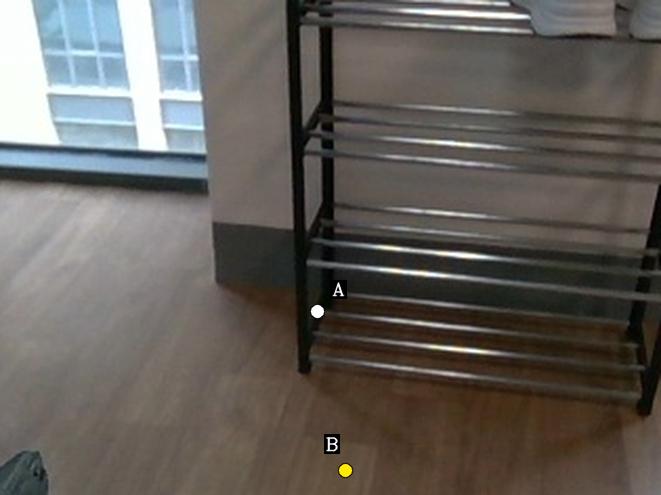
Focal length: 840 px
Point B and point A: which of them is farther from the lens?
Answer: Point A
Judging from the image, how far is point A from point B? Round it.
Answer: Around 0.3 m
